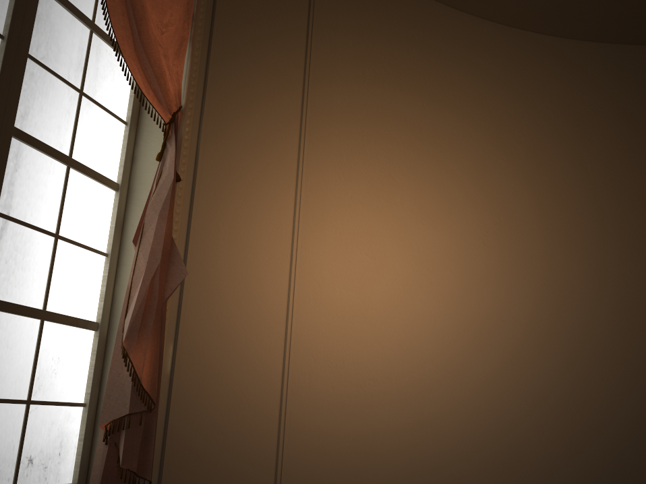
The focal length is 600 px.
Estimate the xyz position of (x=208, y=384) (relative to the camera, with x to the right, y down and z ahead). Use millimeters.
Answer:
(-506, 633, 2654)

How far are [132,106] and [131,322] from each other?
107 centimetres

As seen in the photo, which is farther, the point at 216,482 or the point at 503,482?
the point at 503,482

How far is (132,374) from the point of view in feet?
7.39

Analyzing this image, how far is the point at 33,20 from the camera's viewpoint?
2.34 m

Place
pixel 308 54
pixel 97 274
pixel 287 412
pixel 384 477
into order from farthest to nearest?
pixel 308 54 → pixel 384 477 → pixel 287 412 → pixel 97 274

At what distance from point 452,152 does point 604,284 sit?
140 cm

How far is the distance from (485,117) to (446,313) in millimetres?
1473

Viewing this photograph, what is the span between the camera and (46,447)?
2256mm

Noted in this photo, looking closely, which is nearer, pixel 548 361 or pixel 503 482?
pixel 503 482

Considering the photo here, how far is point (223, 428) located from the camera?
2680mm

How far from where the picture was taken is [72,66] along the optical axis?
253 cm

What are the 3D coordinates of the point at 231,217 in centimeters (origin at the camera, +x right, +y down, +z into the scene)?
(-44, -12, 291)

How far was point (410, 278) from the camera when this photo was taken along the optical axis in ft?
12.0

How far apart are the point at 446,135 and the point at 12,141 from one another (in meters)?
2.69

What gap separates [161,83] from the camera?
2608mm

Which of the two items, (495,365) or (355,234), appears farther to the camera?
(495,365)

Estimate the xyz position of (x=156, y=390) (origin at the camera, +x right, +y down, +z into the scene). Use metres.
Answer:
(-0.64, 0.57, 2.32)

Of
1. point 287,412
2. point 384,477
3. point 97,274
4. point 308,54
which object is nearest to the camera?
point 97,274

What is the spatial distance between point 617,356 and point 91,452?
3277mm

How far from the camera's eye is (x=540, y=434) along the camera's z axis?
370 cm

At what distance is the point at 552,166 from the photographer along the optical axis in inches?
168

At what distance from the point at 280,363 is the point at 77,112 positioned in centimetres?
146
